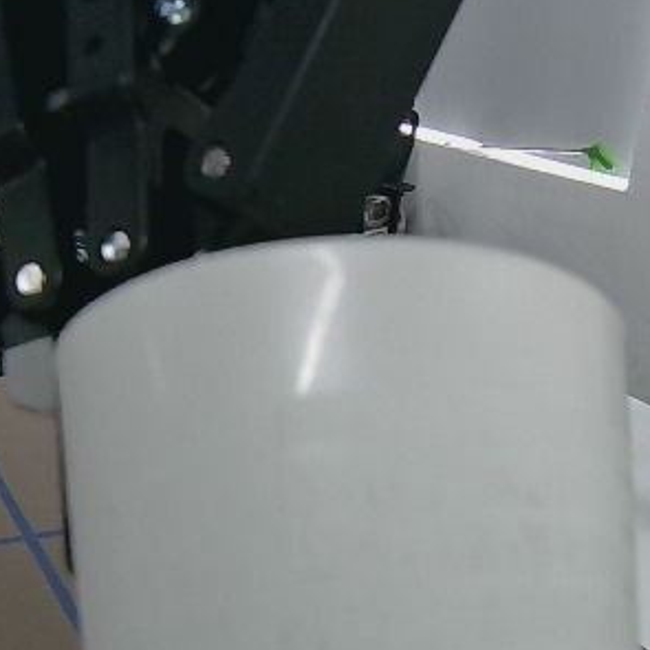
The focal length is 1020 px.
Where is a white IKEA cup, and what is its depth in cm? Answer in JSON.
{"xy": [347, 450], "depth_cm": 11.8}
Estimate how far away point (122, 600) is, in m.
0.127
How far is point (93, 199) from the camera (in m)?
0.175
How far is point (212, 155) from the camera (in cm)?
16.7
